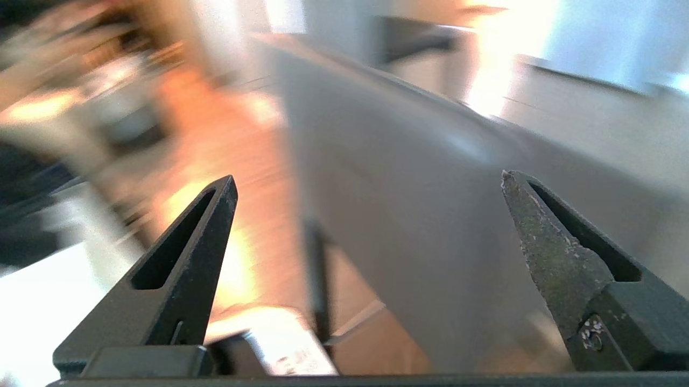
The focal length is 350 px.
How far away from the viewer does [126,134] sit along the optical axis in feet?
5.831

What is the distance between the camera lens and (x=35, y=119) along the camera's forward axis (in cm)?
151.6

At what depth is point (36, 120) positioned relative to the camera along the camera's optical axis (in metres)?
1.521

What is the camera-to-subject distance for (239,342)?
694 mm

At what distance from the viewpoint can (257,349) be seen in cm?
67.1

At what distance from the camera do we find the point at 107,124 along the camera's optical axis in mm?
1708

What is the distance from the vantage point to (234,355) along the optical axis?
67.5cm

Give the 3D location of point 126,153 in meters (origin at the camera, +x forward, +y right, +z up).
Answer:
(1.840, -1.189, 0.227)

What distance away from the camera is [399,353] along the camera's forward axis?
34.25 inches

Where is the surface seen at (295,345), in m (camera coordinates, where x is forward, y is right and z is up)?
(0.666, -0.099, -0.291)

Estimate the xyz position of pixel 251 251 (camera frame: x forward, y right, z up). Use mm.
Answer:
(1195, -330, -195)

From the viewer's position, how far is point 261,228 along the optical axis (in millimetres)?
1281
